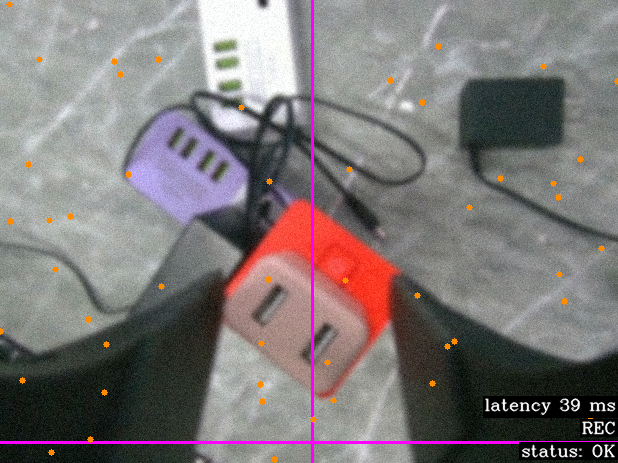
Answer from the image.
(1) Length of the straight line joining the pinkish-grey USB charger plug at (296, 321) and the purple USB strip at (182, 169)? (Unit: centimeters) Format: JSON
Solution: {"answer_cm": 14.4}
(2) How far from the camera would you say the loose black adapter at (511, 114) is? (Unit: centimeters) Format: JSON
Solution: {"answer_cm": 21.4}
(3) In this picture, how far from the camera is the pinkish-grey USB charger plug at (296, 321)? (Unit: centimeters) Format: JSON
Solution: {"answer_cm": 12.0}
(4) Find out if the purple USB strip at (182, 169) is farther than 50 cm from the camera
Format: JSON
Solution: {"answer": false}
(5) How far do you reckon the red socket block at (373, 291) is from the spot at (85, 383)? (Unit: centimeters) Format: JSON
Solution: {"answer_cm": 11.4}
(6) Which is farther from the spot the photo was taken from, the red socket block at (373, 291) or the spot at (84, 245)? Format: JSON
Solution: {"answer": "spot at (84, 245)"}
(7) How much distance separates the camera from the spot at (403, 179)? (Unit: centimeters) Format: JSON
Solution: {"answer_cm": 24.8}
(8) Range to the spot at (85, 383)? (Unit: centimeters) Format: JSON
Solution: {"answer_cm": 6.5}
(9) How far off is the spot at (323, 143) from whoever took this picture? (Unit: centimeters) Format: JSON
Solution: {"answer_cm": 25.3}
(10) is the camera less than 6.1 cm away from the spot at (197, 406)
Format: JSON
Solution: {"answer": false}
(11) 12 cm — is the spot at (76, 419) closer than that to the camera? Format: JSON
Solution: {"answer": true}
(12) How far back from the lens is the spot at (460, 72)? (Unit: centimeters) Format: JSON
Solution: {"answer_cm": 24.1}
